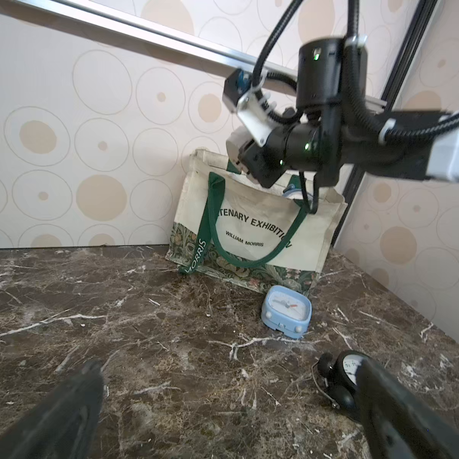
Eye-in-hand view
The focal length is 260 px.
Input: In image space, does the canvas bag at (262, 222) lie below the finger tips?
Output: no
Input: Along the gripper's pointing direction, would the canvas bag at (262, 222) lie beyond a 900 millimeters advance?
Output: no
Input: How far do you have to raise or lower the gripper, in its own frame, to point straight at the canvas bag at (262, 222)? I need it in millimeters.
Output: down: 115
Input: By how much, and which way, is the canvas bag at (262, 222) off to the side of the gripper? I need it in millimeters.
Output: right: 62
